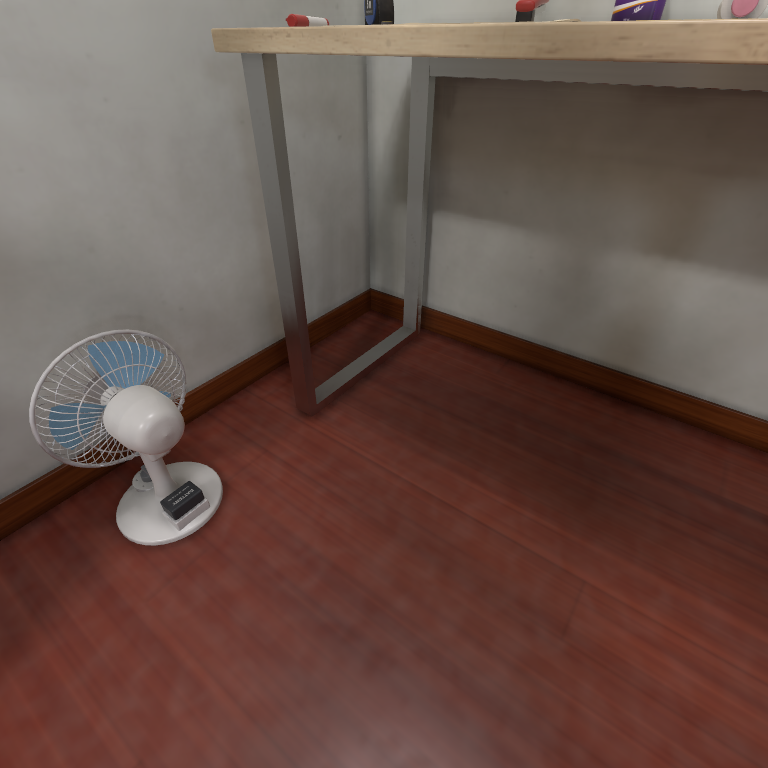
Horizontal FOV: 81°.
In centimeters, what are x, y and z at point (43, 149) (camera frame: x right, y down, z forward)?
(-55.2, -38.0, 72.1)

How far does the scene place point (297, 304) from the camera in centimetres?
97.1

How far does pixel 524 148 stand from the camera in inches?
42.26

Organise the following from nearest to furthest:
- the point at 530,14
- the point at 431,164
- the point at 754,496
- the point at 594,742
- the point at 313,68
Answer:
the point at 594,742
the point at 530,14
the point at 754,496
the point at 313,68
the point at 431,164

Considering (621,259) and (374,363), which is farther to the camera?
(374,363)

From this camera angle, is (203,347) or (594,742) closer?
(594,742)

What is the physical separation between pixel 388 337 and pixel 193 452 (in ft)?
2.211

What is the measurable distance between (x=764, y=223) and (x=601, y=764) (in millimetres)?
991

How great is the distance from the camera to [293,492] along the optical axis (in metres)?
0.976

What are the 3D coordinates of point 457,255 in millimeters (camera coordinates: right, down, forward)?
(219, -383, 1327)

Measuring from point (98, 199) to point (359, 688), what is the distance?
94.5 cm

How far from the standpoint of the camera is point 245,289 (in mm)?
1155

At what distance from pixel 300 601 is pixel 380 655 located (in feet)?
0.546

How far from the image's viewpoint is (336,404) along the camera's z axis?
3.979ft

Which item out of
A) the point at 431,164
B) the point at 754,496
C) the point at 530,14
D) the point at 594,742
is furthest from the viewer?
the point at 431,164

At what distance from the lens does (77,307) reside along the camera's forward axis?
84.8cm

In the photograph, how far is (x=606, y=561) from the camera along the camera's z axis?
0.848m

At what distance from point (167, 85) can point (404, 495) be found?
93.0cm

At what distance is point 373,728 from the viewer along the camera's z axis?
0.641 meters

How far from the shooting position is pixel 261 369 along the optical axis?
1.293 meters

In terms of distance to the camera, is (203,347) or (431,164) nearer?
(203,347)

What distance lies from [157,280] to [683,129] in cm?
111.9

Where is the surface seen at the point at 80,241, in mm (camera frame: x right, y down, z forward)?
(-554, -260, 812)
